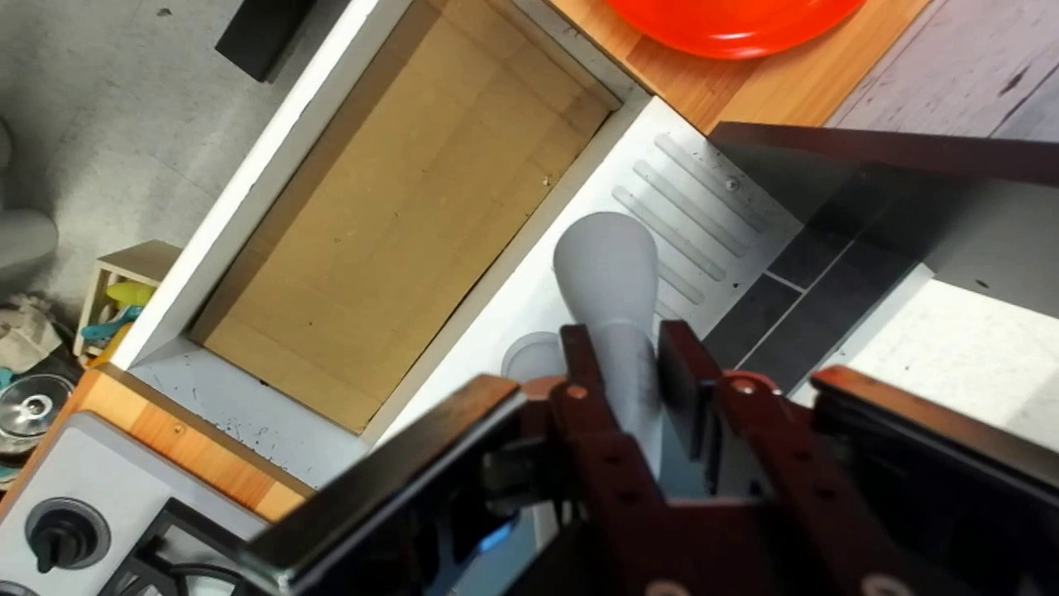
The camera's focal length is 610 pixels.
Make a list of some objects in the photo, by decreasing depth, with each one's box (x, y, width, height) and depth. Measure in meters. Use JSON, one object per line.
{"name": "silver pot lid", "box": [0, 374, 74, 63], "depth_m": 0.794}
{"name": "black rectangular object", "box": [215, 0, 100, 82], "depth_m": 0.766}
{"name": "white gas stove", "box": [0, 413, 266, 183], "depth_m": 0.361}
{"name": "open white drawer", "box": [113, 0, 687, 486], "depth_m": 0.341}
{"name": "black rectangular object", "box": [702, 276, 98, 94], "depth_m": 0.328}
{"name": "black rectangular object", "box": [741, 241, 174, 151], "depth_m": 0.273}

